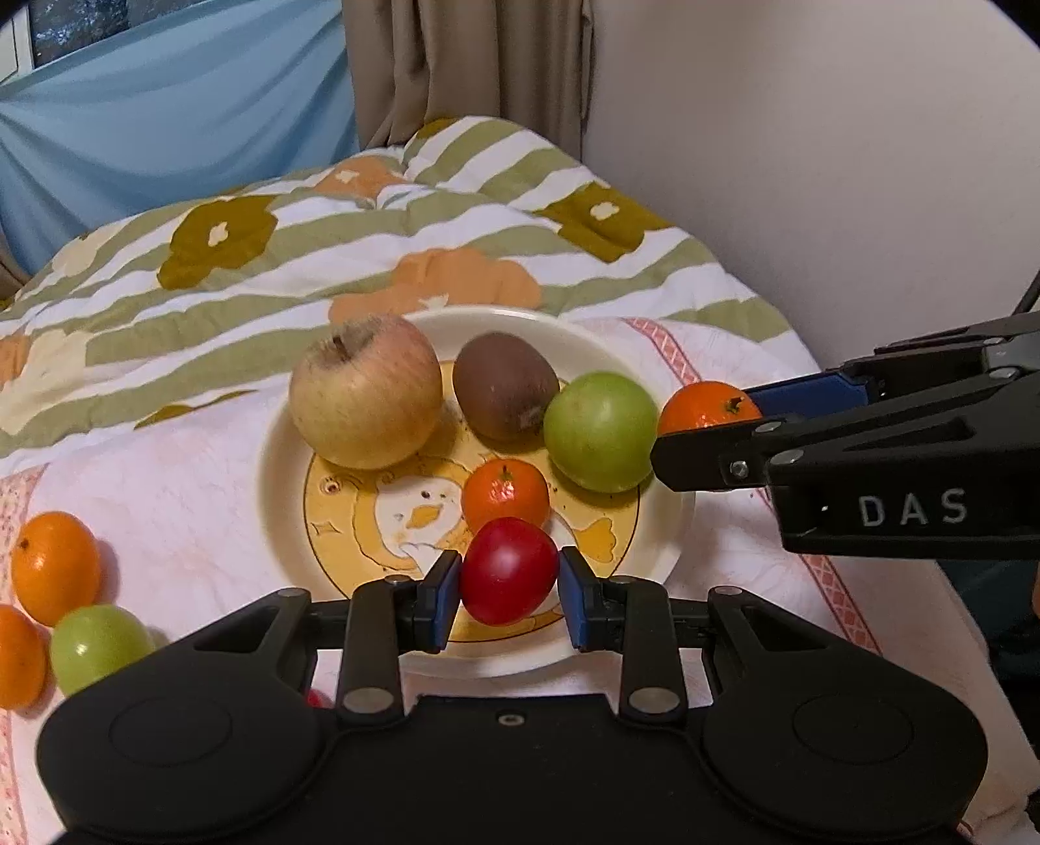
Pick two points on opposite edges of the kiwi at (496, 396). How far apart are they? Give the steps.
Physical size ≈ 5.4 cm
Opposite edges: (478, 436), (524, 339)
Apparent size = sqrt((524 - 478)^2 + (436 - 339)^2) = 107 px
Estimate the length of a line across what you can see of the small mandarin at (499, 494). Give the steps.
Physical size ≈ 3.6 cm
Opposite edges: (461, 498), (548, 489)
Apparent size = sqrt((548 - 461)^2 + (498 - 489)^2) = 87 px
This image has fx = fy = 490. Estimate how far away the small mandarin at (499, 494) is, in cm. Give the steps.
Distance from the camera = focal length * physical size / apparent size = 490 * 3.6 / 87 = 20.3 cm
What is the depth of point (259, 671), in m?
0.06
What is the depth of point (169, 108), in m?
0.79
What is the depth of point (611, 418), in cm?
19.5
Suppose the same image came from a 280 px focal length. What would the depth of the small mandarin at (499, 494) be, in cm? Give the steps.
Distance from the camera = focal length * physical size / apparent size = 280 * 3.6 / 87 = 11.6 cm
